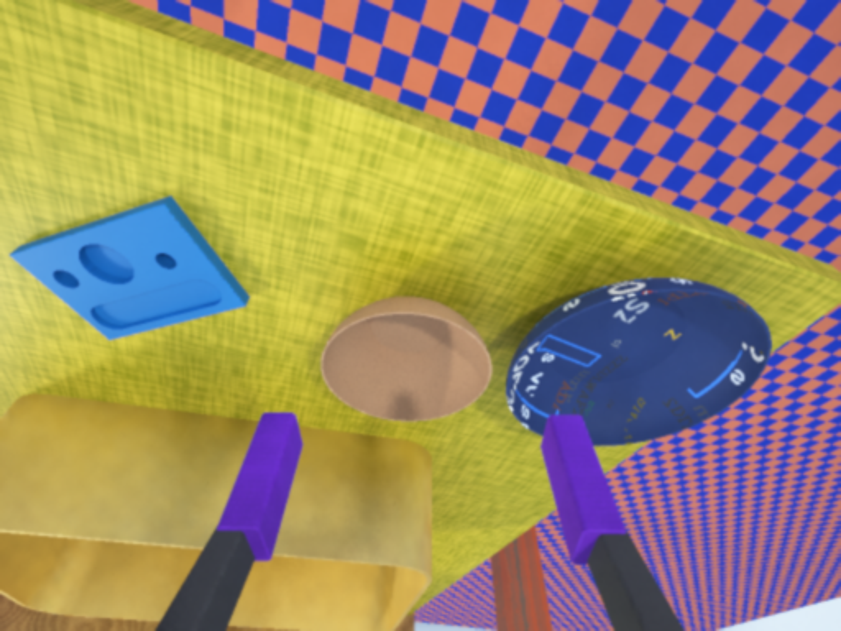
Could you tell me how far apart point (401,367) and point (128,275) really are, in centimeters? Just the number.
20
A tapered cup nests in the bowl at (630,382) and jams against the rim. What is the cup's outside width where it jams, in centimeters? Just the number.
16
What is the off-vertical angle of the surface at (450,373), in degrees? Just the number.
37
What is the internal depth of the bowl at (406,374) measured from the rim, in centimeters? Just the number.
4
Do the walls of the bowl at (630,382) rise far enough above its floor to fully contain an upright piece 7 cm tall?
No
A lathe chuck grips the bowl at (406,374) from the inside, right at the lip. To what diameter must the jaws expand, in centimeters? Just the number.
11
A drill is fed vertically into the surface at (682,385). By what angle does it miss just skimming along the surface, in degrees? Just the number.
48
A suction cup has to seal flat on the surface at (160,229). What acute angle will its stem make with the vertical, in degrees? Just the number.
0
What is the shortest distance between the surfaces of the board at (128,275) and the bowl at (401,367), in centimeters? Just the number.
6
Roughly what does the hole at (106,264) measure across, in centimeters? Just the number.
3
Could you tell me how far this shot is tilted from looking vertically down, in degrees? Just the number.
44
